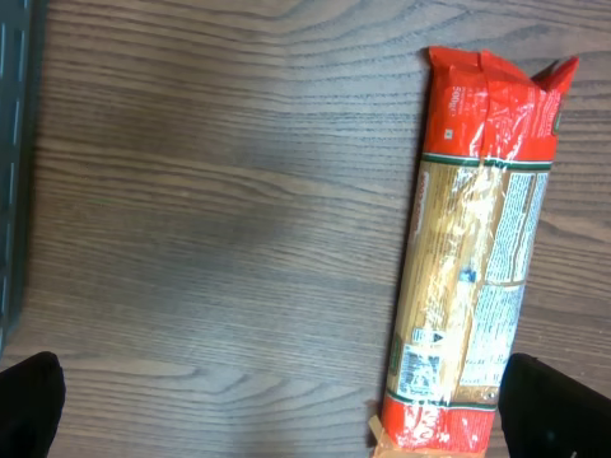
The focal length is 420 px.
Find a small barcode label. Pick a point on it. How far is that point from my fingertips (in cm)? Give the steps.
Where the fingertips would meet: at (271, 376), depth ~ 9.5 cm
Small barcode label: at (419, 379), depth ~ 30.0 cm
Forward = object depth - fingertip depth = 30.0 - 9.5 = 20.5 cm
Right of the fingertips ~ 10.6 cm
Down from the fingertips ~ 7.5 cm
Distance = sqrt(forward**2 + right**2 + down**2) = sqrt(20.5**2 + 10.6**2 + 7.5**2) = 24.3 cm
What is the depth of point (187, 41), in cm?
26.5
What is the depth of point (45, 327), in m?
0.317
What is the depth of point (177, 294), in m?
0.311
